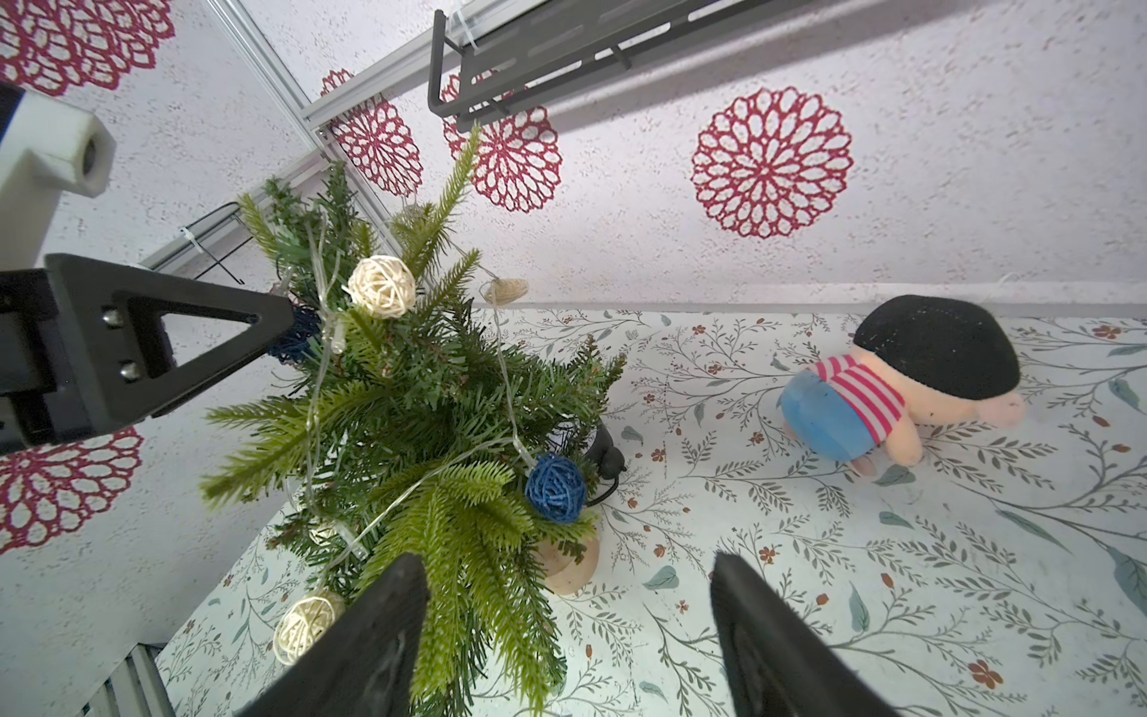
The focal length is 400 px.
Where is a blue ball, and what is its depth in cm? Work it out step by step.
Location: (555, 486)
Edges: (530, 475), (585, 502)
Apparent size = √((585 - 530)² + (502 - 475)²) = 61 px
Real size ≈ 3.0 cm
Distance from the camera = focal length · real size / apparent size = 400 · 3.0 / 61 = 19.7 cm
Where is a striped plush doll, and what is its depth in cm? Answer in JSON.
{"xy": [929, 367], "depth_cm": 32.8}
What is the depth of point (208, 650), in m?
0.548
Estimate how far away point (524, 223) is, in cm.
70.5
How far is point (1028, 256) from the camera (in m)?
0.414
